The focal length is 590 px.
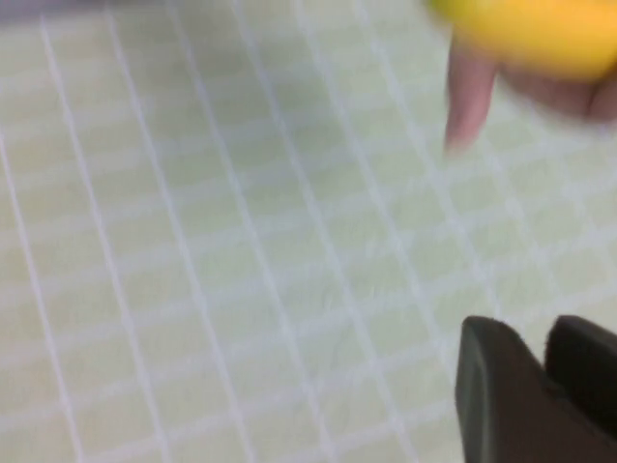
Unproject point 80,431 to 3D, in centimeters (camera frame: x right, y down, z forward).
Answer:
(-14.3, 12.6, 36.8)

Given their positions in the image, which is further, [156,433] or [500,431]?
[156,433]

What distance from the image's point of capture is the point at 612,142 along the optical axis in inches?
18.84

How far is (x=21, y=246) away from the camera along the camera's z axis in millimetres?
405

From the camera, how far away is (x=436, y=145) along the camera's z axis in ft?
1.520

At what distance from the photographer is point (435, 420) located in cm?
38.8

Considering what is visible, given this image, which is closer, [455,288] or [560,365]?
[560,365]

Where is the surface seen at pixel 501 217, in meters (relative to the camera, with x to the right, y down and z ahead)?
(0.145, -0.010, 0.446)

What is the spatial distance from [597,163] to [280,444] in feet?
1.066

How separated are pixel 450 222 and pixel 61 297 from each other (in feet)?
0.920

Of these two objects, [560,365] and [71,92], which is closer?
[560,365]

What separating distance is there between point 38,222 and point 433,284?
28.2 cm

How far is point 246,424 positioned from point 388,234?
0.549 feet

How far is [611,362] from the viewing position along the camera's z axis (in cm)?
9.3

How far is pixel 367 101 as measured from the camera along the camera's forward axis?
0.471 meters

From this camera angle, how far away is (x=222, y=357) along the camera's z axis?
391 millimetres

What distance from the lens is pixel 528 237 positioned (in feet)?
1.450
